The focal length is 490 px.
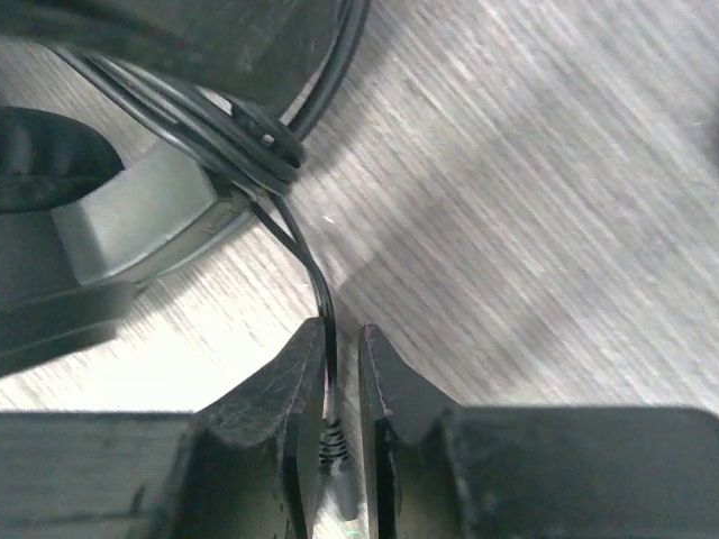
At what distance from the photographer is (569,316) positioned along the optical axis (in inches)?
5.57

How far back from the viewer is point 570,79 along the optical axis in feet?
0.442

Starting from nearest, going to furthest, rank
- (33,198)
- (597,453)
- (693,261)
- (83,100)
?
(597,453), (33,198), (693,261), (83,100)

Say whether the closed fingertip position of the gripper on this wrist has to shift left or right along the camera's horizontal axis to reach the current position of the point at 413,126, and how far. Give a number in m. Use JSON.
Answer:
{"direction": "right", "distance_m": 0.022}

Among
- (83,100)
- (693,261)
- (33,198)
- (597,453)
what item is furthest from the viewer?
(83,100)

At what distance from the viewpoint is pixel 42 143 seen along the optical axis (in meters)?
0.101

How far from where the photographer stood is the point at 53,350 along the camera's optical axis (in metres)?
0.107

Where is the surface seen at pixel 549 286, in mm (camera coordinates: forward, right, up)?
(142, 55, -5)

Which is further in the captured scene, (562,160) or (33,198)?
(562,160)

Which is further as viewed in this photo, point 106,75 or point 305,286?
point 305,286

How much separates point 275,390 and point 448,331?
2.86 inches

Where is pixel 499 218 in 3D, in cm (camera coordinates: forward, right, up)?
(14.2, 4.1, 1.5)

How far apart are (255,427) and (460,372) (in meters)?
0.092

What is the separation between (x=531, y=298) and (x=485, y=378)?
28 mm

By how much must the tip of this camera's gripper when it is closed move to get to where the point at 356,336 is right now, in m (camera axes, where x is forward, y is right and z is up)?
(0.005, 0.005, -0.001)

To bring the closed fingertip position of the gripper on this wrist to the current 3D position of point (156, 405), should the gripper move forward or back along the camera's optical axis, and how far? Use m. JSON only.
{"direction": "forward", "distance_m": 0.021}

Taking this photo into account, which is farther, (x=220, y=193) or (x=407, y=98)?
(x=407, y=98)

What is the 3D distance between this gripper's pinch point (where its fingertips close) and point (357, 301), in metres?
0.012

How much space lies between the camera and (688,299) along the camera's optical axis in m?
0.135

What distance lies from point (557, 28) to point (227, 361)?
14.1cm

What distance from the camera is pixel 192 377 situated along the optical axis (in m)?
0.166

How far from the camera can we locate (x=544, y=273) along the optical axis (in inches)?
5.57

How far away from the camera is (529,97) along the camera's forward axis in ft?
0.450

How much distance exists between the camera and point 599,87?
0.439 feet

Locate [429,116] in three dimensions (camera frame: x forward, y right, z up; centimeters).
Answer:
(14.3, 2.0, 4.5)

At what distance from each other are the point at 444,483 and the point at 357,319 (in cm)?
11.4

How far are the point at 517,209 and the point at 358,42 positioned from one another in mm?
66
